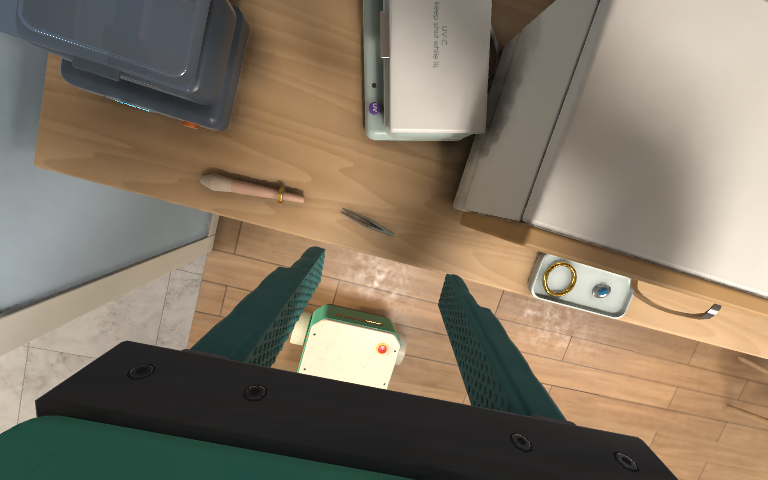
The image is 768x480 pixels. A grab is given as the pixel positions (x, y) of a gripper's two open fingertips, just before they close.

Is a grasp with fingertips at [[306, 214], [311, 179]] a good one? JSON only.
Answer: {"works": false, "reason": "slips"}

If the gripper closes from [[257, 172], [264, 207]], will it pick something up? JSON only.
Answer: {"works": true}

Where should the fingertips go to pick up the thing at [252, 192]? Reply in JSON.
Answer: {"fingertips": [[253, 202], [257, 176]]}

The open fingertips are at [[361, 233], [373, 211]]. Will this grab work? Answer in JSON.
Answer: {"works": true}

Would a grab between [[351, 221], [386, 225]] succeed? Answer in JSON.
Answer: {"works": false, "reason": "slips"}

